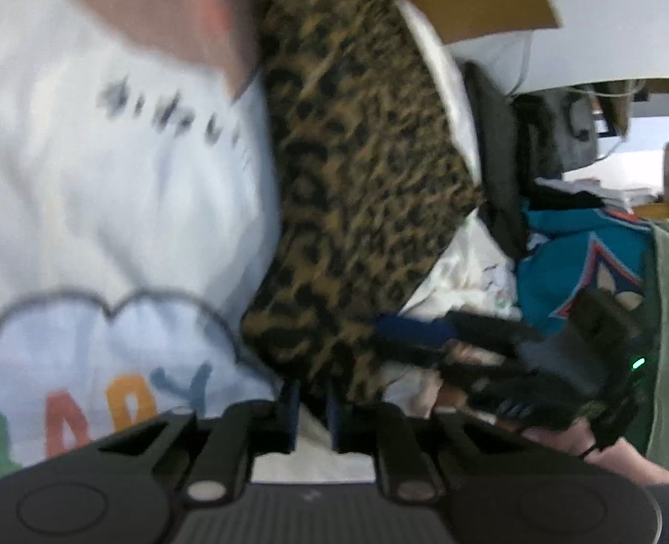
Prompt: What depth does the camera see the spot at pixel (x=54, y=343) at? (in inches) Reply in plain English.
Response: In this image, the depth of the spot at pixel (x=54, y=343) is roughly 3.8 in.

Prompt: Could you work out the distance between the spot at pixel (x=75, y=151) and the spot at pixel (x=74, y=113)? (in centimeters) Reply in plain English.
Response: A straight line from the spot at pixel (x=75, y=151) to the spot at pixel (x=74, y=113) would be 1.8 cm long.

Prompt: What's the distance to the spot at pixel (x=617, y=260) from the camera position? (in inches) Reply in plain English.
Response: The depth of the spot at pixel (x=617, y=260) is 16.7 in.

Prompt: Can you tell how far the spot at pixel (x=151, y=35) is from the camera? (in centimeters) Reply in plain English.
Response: The spot at pixel (x=151, y=35) appears at a camera distance of 13.5 cm.

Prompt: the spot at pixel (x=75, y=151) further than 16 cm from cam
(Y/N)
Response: N

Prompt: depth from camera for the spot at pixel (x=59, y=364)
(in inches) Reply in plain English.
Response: The spot at pixel (x=59, y=364) lies at roughly 3.8 in from the camera.

